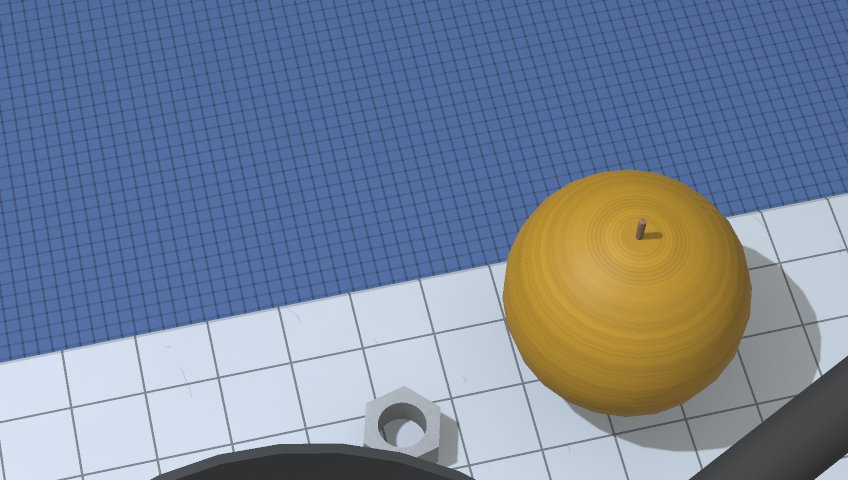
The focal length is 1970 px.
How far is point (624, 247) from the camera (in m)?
0.635
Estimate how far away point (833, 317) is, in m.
0.712
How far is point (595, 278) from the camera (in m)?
0.633
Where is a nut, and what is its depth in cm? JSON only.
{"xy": [408, 410], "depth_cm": 68.2}
